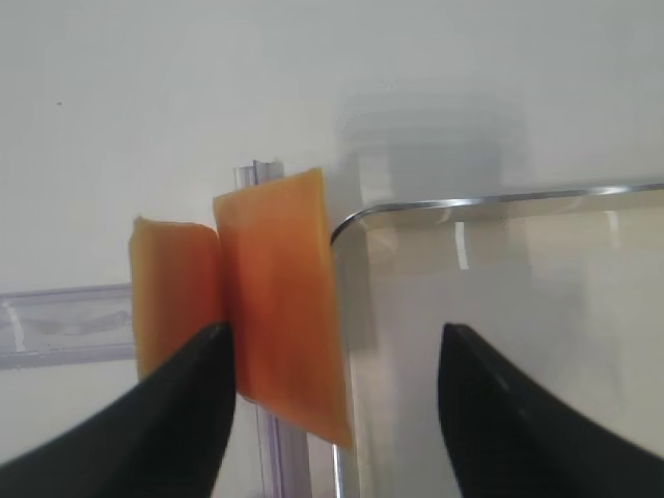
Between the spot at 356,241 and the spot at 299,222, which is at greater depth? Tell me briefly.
That would be the spot at 356,241.
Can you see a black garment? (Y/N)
N
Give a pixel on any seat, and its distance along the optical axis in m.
I can't tell, because I don't see any seat.
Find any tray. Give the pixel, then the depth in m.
498,200, 0.22 meters
